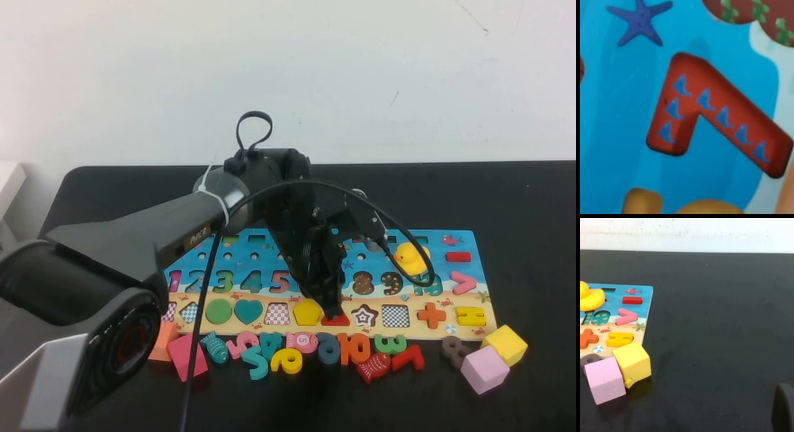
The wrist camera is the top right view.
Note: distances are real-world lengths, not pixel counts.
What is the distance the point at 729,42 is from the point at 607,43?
0.098 ft

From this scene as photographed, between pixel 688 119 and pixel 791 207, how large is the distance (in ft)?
0.114

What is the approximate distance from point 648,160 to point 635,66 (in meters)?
0.024

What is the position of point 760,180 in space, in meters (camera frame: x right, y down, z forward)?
(0.019, 0.019, 0.126)

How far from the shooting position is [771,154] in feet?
0.415

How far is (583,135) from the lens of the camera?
0.410ft

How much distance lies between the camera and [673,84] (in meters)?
0.126

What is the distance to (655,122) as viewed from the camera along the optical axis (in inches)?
4.95

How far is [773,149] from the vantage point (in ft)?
0.414

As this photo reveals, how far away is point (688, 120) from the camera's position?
12.6 centimetres

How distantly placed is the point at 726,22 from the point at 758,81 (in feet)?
0.056

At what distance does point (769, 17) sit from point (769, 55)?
1.1cm

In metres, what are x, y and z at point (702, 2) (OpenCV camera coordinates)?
(0.004, -0.026, 0.122)

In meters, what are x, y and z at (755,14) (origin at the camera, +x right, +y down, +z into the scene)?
(0.018, -0.024, 0.123)

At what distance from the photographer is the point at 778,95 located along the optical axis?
0.123 metres

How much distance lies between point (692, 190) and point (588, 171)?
0.086 feet

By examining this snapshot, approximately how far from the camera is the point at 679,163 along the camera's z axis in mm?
126

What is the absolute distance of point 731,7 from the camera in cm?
12.3
